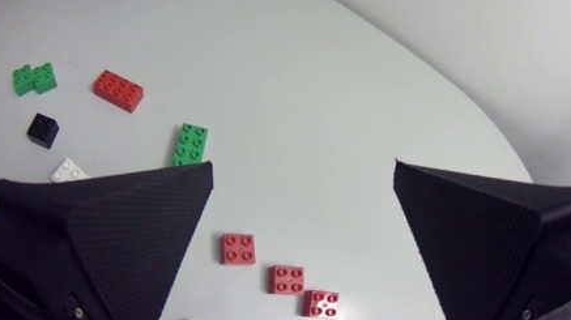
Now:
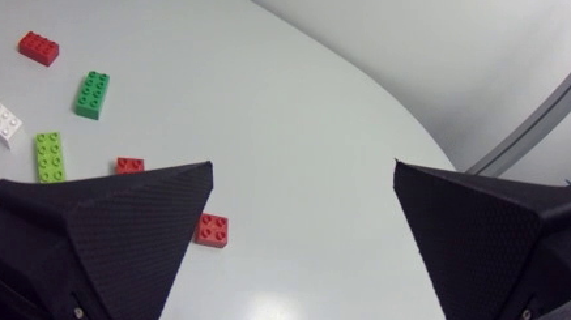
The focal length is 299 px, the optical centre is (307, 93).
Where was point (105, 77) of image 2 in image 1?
[202, 132]
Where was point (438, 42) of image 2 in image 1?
[545, 70]
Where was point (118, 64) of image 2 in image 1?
[214, 108]
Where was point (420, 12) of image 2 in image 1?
[531, 37]
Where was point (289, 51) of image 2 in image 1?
[397, 76]
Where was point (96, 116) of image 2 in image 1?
hidden
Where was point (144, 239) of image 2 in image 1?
on the gripper
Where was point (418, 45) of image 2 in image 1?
[526, 71]
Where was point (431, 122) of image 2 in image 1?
[527, 149]
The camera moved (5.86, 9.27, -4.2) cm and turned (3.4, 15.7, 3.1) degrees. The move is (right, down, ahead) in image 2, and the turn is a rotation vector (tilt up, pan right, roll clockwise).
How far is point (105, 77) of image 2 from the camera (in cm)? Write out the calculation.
Same point in image 1: (202, 132)
Lens distortion: too large to triangulate
Depth by eye ≈ 32.2 cm
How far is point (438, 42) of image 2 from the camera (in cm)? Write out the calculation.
Same point in image 1: (545, 70)
Lens distortion: too large to triangulate
Depth by eye ≈ 75.6 cm
